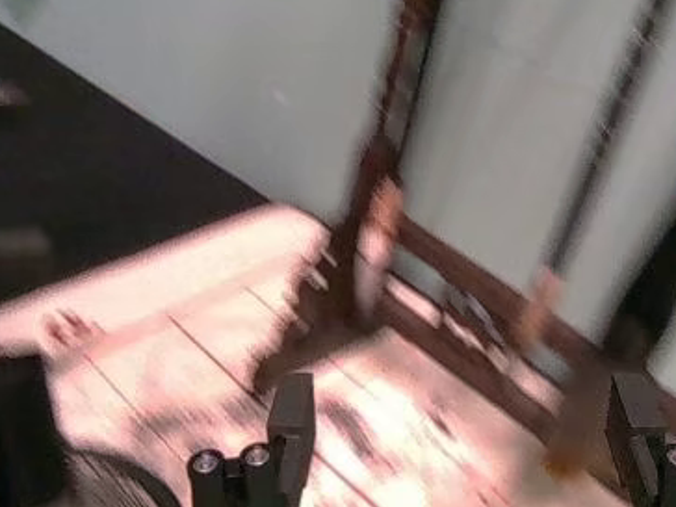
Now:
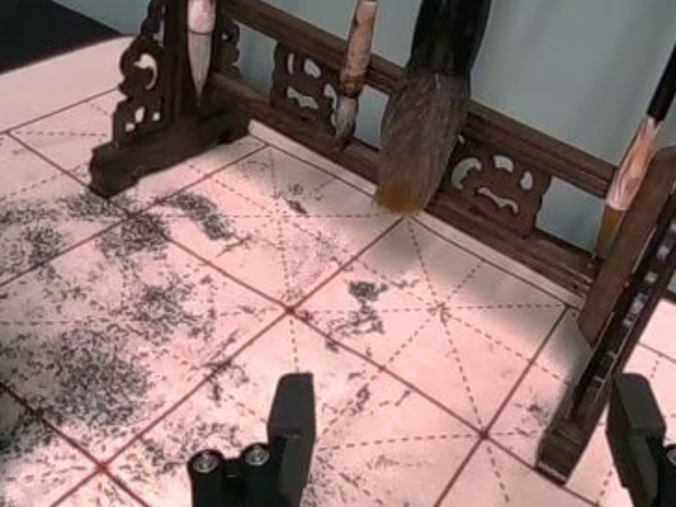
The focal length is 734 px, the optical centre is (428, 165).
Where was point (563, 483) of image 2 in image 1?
out of view
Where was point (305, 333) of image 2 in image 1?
out of view
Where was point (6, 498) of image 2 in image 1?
out of view
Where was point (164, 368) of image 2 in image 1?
out of view
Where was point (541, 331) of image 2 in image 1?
out of view
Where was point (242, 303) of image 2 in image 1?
out of view
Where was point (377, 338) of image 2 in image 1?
out of view
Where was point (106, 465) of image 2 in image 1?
out of view
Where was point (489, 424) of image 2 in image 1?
out of view
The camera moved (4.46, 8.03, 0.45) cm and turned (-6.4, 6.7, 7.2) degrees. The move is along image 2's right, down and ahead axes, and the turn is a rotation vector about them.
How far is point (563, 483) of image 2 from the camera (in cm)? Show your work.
In image 1: out of view, so can't triangulate
Depth by eye ≈ 27.9 cm
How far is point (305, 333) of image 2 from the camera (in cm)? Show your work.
In image 1: out of view, so can't triangulate
Depth by eye ≈ 31.5 cm
